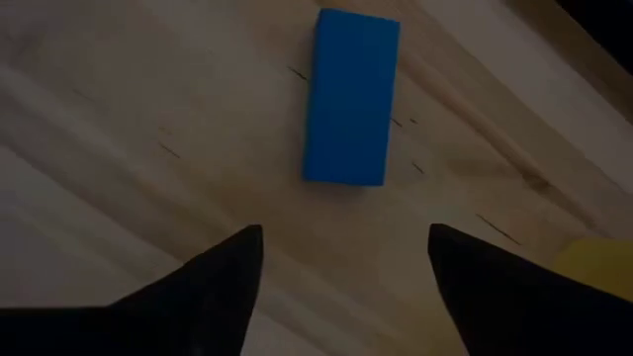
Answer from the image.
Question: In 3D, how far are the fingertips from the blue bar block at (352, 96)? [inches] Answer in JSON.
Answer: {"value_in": 2}

